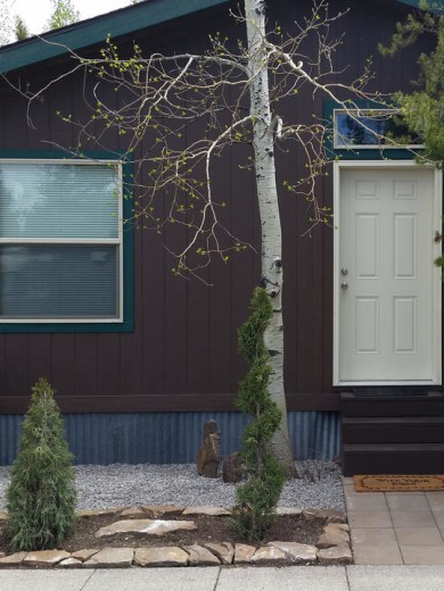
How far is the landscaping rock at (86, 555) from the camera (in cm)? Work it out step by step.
Opposite edges: (72, 557), (99, 550)
Actual size ≈ 16.5 cm
Size in the image = √((99 - 72)² + (557 - 550)²) = 28 px
Focal length ≈ 860 px
Distance from the camera = focal length × actual size / size in the image = 860 × 16.5 / 28 = 506.8 cm
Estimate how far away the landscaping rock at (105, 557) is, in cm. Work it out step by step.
Opposite edges: (84, 562), (132, 562)
Actual size ≈ 28.2 cm
Size in the image = 132 - 84 = 48 px
Distance from the camera = focal length × actual size / size in the image = 860 × 28.2 / 48 = 505.2 cm
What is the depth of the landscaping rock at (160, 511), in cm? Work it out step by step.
Opposite edges: (143, 511), (185, 508)
Actual size ≈ 28.5 cm
Size in the image = √((185 - 143)² + (511 - 508)²) = 42 px
Distance from the camera = focal length × actual size / size in the image = 860 × 28.5 / 42 = 583.6 cm
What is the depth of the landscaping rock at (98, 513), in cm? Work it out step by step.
Opposite edges: (76, 513), (126, 509)
Actual size ≈ 33.9 cm
Size in the image = √((126 - 76)² + (513 - 509)²) = 50 px
Distance from the camera = focal length × actual size / size in the image = 860 × 33.9 / 50 = 583.1 cm
